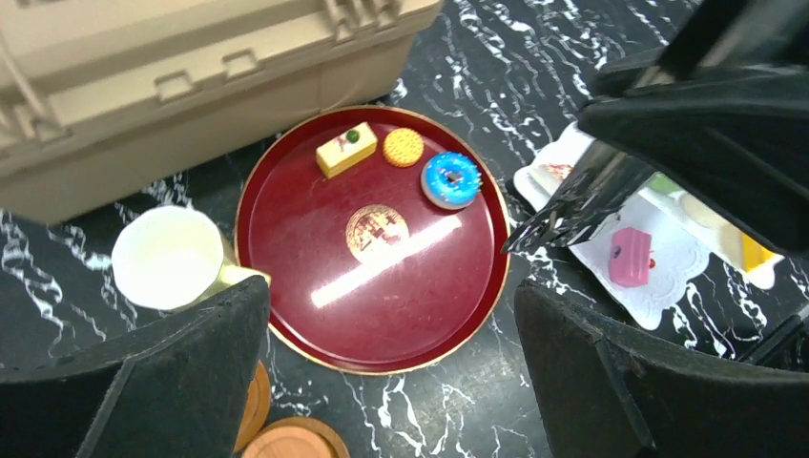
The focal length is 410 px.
Question: After a horizontal flip (left swapped with right), which half of the image would the pink cake be in, right or left?
Answer: left

Question: If a scanner swept across the photo starting from its left edge, which would it reach first, the pink cake or the round yellow biscuit?
Answer: the round yellow biscuit

